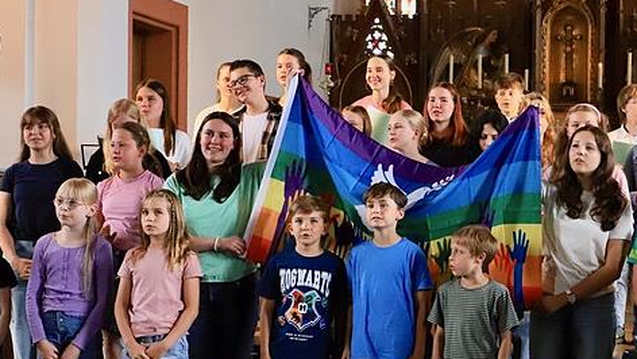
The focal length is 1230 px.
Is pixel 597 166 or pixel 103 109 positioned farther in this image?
pixel 103 109

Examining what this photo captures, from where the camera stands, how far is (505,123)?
621 centimetres

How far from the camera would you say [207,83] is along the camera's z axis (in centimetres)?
1079

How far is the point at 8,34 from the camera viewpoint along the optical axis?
8.33m

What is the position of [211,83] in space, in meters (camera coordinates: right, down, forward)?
(-0.94, -0.85, 10.89)

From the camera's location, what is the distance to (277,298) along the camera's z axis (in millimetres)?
5079

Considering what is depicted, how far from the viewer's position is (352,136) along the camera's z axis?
5532 mm

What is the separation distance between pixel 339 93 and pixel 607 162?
933 cm

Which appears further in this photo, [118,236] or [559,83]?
[559,83]

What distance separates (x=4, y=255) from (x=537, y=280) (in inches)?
96.6

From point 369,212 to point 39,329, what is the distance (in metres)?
1.44

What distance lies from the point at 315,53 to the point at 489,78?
6.70ft

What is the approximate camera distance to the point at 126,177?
5.50 m

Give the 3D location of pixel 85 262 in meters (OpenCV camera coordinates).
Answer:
(-0.97, 0.34, 5.20)

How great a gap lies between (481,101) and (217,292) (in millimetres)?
8751

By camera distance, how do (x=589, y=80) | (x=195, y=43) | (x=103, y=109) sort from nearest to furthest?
(x=103, y=109)
(x=195, y=43)
(x=589, y=80)

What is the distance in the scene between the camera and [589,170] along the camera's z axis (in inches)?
194

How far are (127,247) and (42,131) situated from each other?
705 mm

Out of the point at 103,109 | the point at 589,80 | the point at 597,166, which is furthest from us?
the point at 589,80

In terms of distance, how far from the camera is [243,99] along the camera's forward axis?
5.82 metres

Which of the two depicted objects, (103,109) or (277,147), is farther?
(103,109)

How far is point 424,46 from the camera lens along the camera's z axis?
47.8 ft

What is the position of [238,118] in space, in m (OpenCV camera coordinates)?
(-0.38, -0.29, 5.84)
